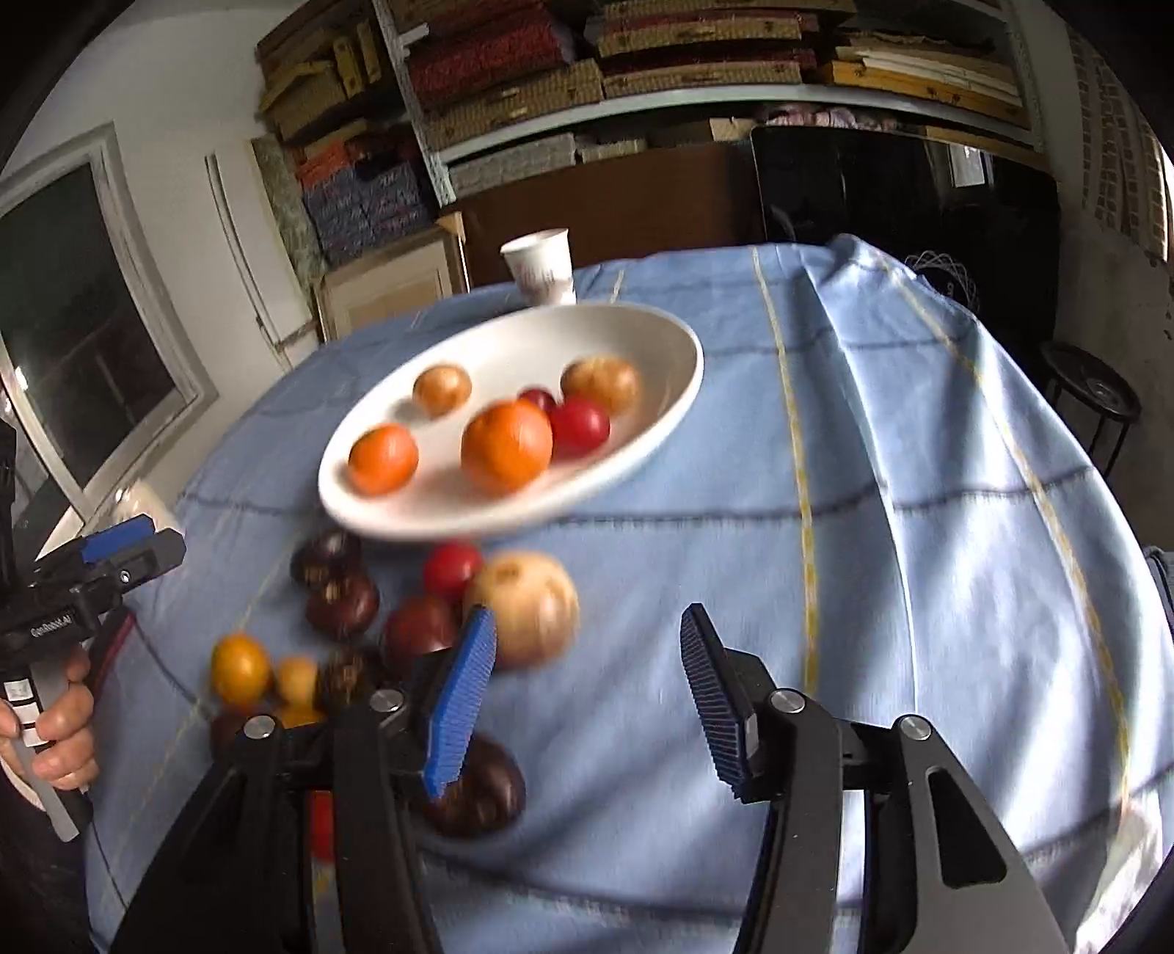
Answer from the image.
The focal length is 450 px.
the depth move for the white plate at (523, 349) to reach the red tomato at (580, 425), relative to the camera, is closer
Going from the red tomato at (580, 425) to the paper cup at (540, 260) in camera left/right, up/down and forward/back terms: 4.5 centimetres to the left, 20.5 centimetres up and 18.4 centimetres forward.
